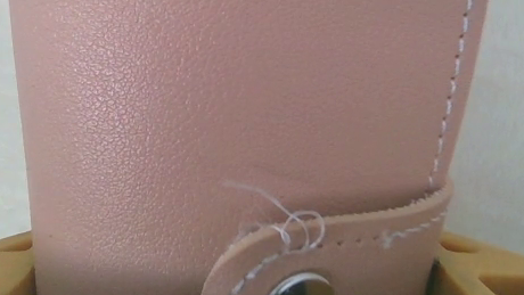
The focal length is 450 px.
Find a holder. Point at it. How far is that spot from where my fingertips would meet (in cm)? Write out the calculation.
Where the fingertips would meet: at (236, 245), depth ≈ 9.4 cm
Holder: at (236, 64), depth ≈ 5.9 cm
Ahead = object depth - fingertip depth = 5.9 - 9.4 = -3.5 cm
Right of the fingertips ≈ 0.0 cm
Down from the fingertips ≈ -3.6 cm
Distance = √(ahead² + right² + down²) = √((-3.5)² + 0.0² + (-3.6)²) = 5.0 cm
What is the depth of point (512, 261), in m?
0.07
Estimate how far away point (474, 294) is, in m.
0.06
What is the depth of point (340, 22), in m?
0.06
